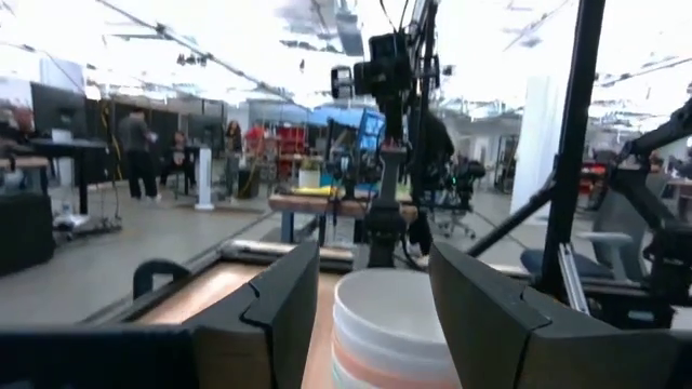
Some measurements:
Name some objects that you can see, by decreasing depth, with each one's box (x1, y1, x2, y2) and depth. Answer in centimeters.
black standing desk: [184, 145, 207, 196]; 534.7 cm
black monitor: [187, 115, 224, 150]; 527.3 cm
black monitor: [31, 83, 86, 136]; 388.1 cm
black standing desk: [29, 138, 108, 215]; 371.9 cm
white plant pot: [298, 170, 321, 188]; 218.4 cm
black office chair: [520, 174, 668, 282]; 187.1 cm
wooden workbench: [268, 191, 417, 244]; 180.1 cm
wooden workbench: [138, 264, 338, 389]; 68.5 cm

